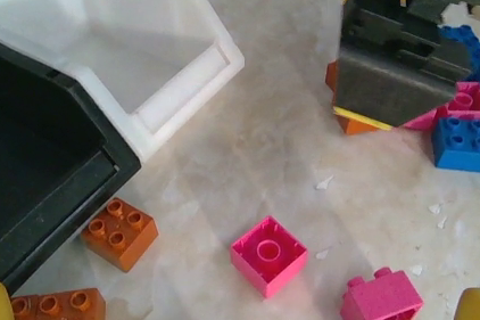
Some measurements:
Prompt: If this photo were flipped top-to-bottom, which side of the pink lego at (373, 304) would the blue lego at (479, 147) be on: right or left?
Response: Right

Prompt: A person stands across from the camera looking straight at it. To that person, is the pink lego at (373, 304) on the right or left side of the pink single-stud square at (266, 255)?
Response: Left

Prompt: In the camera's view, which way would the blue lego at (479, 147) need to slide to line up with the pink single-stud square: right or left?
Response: Left

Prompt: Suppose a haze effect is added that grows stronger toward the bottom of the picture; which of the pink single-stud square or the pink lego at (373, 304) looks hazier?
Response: The pink lego

